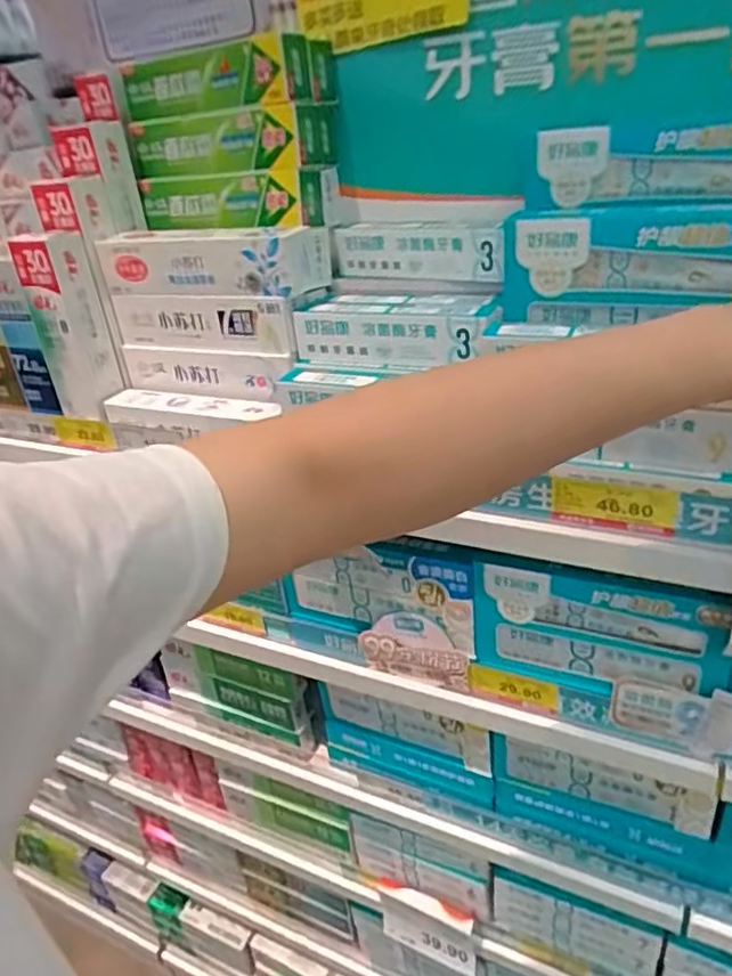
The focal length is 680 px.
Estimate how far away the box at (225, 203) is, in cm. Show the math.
Opposite edges: (141, 199), (336, 195)
Actual size ≈ 21.3 cm
Size in the image = √((336 − 141)² + (199 − 195)²) = 195 px
Depth = focal length × actual size / size in the image = 680 × 21.3 / 195 = 74.3 cm
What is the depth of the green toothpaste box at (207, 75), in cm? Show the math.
Opposite edges: (120, 75), (319, 48)
Actual size ≈ 21.5 cm
Size in the image = √((319 − 120)² + (75 − 48)²) = 201 px
Depth = focal length × actual size / size in the image = 680 × 21.5 / 201 = 72.7 cm
